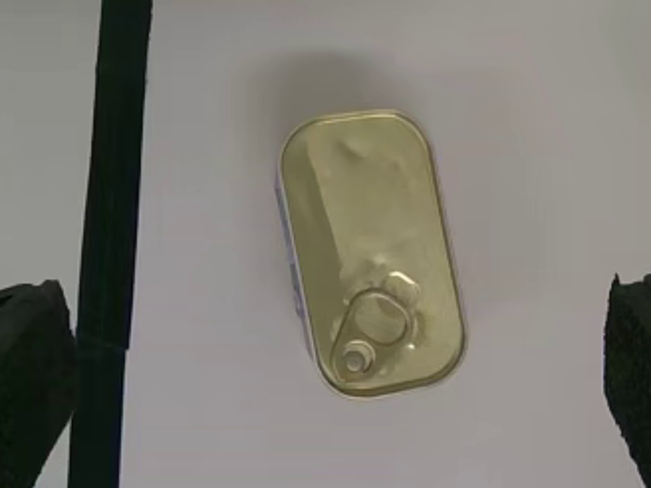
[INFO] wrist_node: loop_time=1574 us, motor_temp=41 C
Q1. Confirm or deny: the tin at (372, 252) is wider than 0.14 m.
A1. no

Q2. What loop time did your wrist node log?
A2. The logged loop time was 1574 us.

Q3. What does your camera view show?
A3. A closed gold-coloured tin with a ring pull lies on a plain white surface, with a black strip to its left and dark gripper fingers at both edges.

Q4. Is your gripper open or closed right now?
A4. Your gripper is open.

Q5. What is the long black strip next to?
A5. A ring-pull tin

